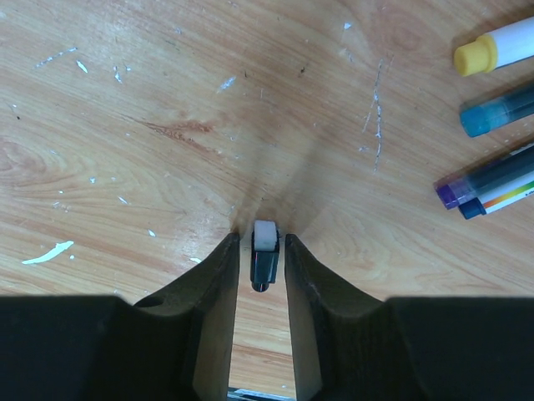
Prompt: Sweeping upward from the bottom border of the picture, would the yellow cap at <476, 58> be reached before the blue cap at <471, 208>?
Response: no

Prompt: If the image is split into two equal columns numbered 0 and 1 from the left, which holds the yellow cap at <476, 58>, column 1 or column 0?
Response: column 1

